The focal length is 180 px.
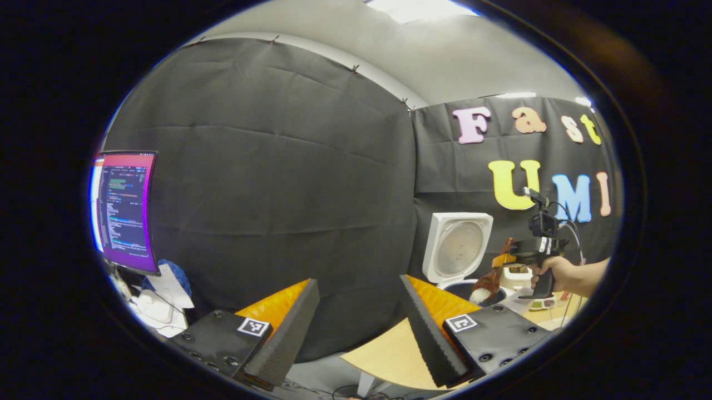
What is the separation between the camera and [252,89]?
0.488 meters

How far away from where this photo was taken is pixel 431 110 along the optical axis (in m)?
1.289

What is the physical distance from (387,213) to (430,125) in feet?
3.102

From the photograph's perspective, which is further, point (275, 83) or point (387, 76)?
point (387, 76)

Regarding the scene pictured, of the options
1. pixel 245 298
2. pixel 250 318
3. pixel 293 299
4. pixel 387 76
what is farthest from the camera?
pixel 387 76

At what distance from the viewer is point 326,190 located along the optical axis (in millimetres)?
782

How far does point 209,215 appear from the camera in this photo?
0.431m

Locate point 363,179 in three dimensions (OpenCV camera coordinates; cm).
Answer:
(4.0, -13.5, 95.1)

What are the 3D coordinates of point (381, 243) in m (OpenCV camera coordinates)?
(0.154, 0.287, 1.029)

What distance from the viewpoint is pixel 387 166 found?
43.50 inches

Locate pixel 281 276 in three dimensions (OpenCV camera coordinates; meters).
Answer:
(-0.301, 0.346, 0.613)

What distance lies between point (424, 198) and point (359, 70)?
1.219 metres

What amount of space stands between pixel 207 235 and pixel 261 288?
12.18 inches

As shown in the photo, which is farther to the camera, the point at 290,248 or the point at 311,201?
the point at 311,201

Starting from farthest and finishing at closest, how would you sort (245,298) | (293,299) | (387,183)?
(387,183)
(245,298)
(293,299)

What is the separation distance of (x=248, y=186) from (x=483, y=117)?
5.041ft

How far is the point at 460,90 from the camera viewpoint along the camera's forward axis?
2.146 m

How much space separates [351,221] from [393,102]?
1162 mm

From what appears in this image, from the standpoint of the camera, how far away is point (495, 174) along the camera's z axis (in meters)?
0.849

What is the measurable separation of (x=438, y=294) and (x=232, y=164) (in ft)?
2.135

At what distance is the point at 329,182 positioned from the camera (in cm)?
79.4

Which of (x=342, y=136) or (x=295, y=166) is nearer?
(x=295, y=166)

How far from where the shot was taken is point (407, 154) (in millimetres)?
1273
